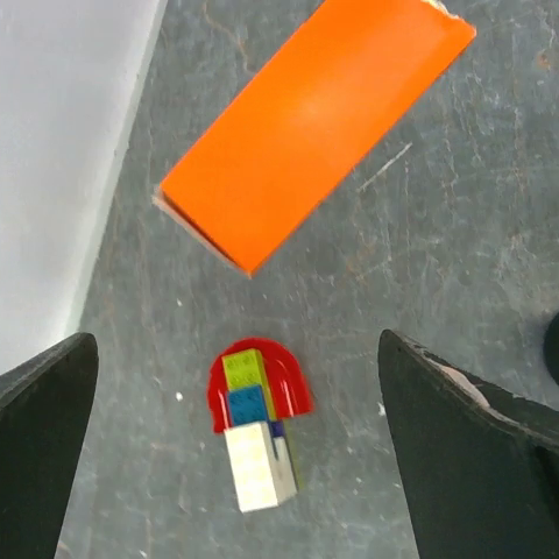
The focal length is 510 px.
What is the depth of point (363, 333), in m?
0.468
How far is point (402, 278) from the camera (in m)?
0.466
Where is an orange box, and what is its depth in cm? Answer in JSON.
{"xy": [373, 49], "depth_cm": 19.2}
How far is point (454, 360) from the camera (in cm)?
43.5
